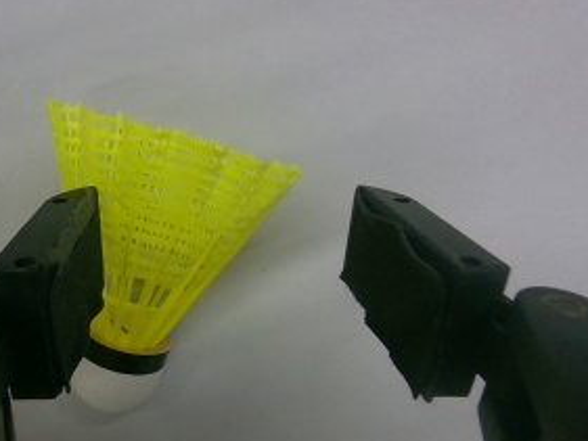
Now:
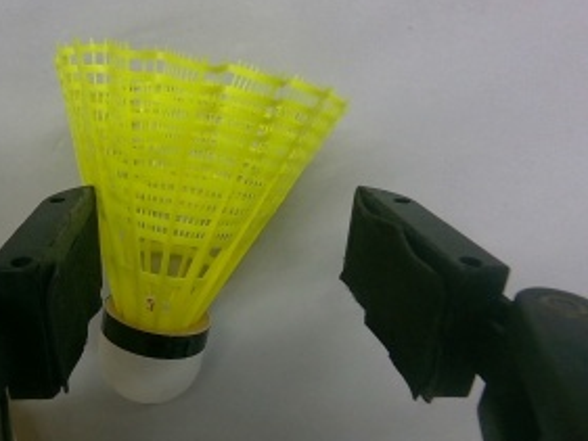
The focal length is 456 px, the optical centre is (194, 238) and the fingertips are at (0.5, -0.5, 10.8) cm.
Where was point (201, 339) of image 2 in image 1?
[162, 359]
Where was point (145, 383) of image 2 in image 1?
[112, 395]
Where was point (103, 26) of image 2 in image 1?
[68, 81]
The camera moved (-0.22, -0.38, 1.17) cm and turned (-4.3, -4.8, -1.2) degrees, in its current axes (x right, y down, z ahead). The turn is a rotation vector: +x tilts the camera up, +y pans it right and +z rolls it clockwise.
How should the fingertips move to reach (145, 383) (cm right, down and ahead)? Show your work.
In image 1: (112, 395)
Lens distortion: small
With the camera's turn undone = (112, 395) rotated by (4.3, 4.8, 1.2) degrees = (150, 355)
Shift in y = 355 - 383 = -28 px
Pixels from centre = 355 - 238 = 117 px
Depth = (focal length · move down - pixels from centre · move ahead) / shift = (456 · (-0.38) - 117 · 1.17) / (-28) = (-173.28 - 136.89) / (-28) = -310.17 / (-28) = 11.1 cm
Right of the camera = (x - centre x) · depth / focal length = (145 - 194) · 11.1 / 456 = -1.2 cm
Down from the camera = (y - centre y) · depth / focal length = (383 - 238) · 11.1 / 456 = 3.5 cm
Offset = (right, down, depth) - fingertips = (-1.2, 3.5, 11.1) - (0.5, -0.5, 10.8) = (-1.7, 4.0, 0.3) cm
If I closed now, would that point be between the fingertips? no
